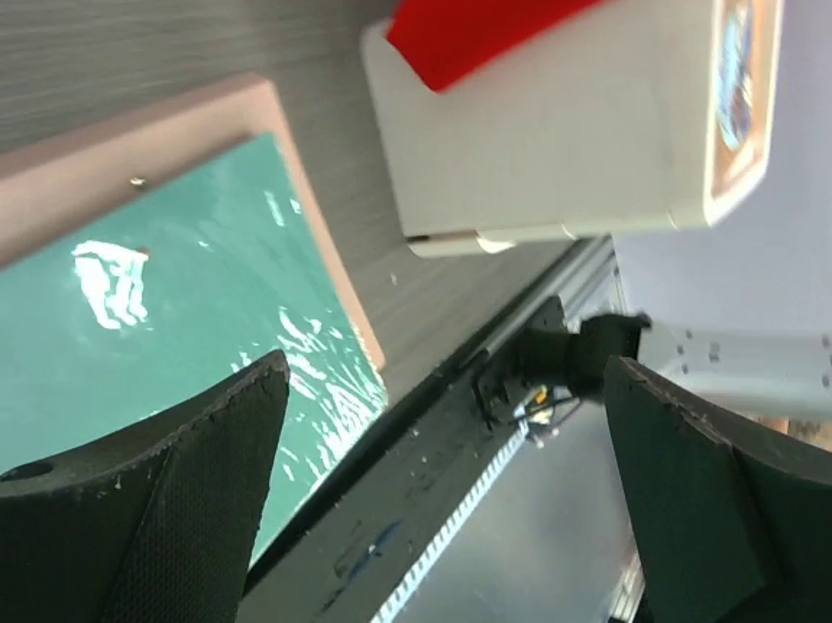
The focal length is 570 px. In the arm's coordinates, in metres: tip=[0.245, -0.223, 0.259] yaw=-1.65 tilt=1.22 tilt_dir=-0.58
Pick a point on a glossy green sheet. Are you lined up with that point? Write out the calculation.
Glossy green sheet: pixel (133, 314)
Where the gripper would land if lowered vertically: (106, 346)
Gap right in the image ≈ 0.012 m
Gap up in the image ≈ 0.016 m
Image right, in the arm's axes = (cos(yaw), sin(yaw)) = (cos(-1.65), sin(-1.65)) = (-0.079, -0.997)
Image up, in the arm's axes = (-sin(yaw), cos(yaw)) = (0.997, -0.079)
Move = gap right * image right + gap up * image up = 0.012 * (-0.079, -0.997) + 0.016 * (0.997, -0.079) = (0.015, -0.013) m
Goal = tip + move = (0.245, -0.223) + (0.015, -0.013) = (0.260, -0.236) m
Length of the move = sqrt(0.015^2 + (-0.013)^2) = 0.01985 m
Lined up (within 0.02 m)? 0.01985 < 0.02, so yes
